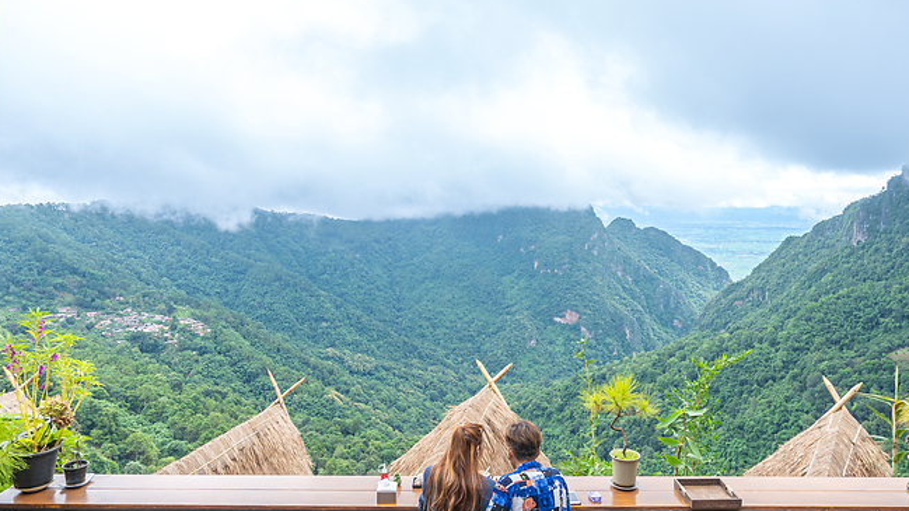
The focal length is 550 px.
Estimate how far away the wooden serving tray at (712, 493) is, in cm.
240.4
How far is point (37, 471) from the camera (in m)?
2.471
